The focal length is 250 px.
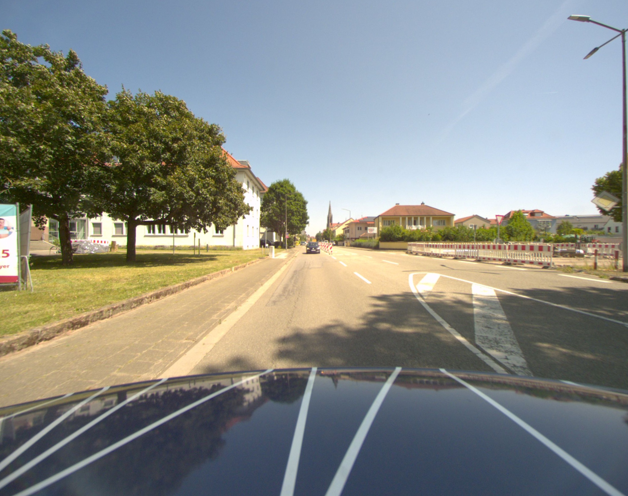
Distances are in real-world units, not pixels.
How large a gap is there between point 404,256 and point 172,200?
713 inches

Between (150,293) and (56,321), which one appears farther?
(150,293)

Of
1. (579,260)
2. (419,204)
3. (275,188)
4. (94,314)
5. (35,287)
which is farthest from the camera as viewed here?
(419,204)

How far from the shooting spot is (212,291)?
7665 mm

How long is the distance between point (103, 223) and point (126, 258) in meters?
17.8

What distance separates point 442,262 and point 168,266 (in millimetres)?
16264

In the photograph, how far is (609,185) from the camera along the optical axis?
28.6 metres

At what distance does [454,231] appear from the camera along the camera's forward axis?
97.8 feet

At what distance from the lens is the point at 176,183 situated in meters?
10.8

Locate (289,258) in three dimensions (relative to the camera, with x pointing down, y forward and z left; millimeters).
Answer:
(905, 23166, 2236)

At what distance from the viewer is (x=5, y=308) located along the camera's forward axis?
487cm

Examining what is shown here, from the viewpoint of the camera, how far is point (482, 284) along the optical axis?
27.4 feet

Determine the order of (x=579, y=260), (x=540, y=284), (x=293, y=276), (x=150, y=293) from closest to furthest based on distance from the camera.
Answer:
1. (x=150, y=293)
2. (x=540, y=284)
3. (x=293, y=276)
4. (x=579, y=260)

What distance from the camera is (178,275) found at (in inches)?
379

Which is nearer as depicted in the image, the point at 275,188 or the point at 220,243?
the point at 220,243

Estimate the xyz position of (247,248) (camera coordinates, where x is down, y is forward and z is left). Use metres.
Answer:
(-0.01, 33.04, 8.87)

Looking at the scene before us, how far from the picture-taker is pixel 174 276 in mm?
9063

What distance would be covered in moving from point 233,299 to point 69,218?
35.5ft

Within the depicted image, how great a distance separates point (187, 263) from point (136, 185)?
16.4ft

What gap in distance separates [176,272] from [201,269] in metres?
1.16

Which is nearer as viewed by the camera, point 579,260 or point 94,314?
point 94,314

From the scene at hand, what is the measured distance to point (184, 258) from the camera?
19171 mm

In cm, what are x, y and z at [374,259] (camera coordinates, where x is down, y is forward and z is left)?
(86, 1984, -486)
